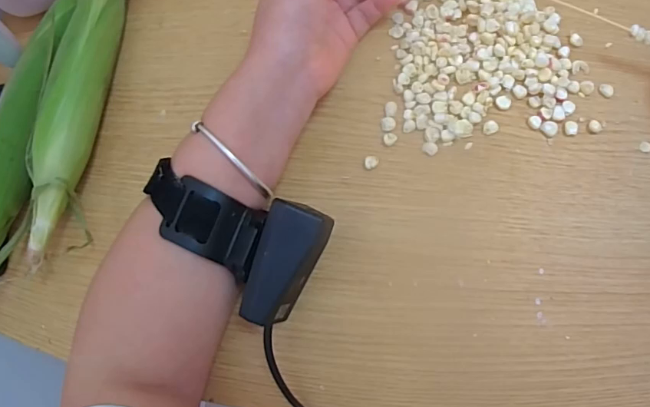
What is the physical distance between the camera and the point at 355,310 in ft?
0.938

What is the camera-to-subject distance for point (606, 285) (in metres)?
0.258

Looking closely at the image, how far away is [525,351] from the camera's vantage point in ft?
0.863

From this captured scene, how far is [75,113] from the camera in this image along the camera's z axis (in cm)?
30.0

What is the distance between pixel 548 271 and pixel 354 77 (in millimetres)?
179

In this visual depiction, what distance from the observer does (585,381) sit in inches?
9.82

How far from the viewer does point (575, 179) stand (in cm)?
27.3

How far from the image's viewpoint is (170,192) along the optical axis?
9.91 inches

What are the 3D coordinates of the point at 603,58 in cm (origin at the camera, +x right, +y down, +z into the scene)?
(19.3, -10.4, 28.1)

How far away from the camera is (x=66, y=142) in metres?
0.296

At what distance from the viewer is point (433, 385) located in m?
0.269

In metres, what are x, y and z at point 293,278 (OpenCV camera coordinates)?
(-0.018, 0.041, 0.258)

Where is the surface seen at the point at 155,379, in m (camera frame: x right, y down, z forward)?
(-0.100, 0.096, 0.242)
